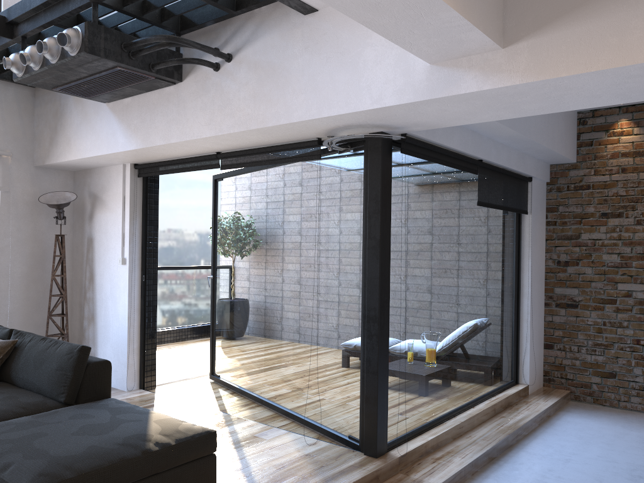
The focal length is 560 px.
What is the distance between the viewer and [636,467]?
3942 mm

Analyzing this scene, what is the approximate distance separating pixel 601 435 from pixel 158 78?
4.46 meters

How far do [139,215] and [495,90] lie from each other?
11.6 feet

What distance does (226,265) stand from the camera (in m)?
5.37

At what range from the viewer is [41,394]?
350 centimetres

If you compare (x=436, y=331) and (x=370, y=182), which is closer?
(x=370, y=182)

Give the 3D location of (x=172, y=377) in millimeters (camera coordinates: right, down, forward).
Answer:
(-1546, 1308, 5748)

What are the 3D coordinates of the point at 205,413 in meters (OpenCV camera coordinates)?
(-0.92, 1.28, 4.38)

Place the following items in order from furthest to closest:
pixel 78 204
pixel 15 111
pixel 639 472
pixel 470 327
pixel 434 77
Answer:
1. pixel 78 204
2. pixel 15 111
3. pixel 470 327
4. pixel 639 472
5. pixel 434 77

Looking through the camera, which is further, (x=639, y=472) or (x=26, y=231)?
(x=26, y=231)

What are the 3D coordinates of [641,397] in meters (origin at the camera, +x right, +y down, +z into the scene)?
(3.04, 1.41, 5.31)

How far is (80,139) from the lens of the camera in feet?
15.7

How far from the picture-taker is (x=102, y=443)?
103 inches

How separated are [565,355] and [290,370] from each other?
10.1 feet

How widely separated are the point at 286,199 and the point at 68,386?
207 centimetres

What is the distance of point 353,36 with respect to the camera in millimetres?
3019

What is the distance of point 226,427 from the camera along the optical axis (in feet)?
13.3

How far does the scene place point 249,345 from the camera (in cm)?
495

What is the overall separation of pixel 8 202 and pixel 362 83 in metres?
3.81

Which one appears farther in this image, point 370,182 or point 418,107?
point 370,182

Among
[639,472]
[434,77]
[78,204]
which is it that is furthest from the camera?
[78,204]

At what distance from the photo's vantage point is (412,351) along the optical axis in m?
3.92

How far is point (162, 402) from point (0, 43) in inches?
121
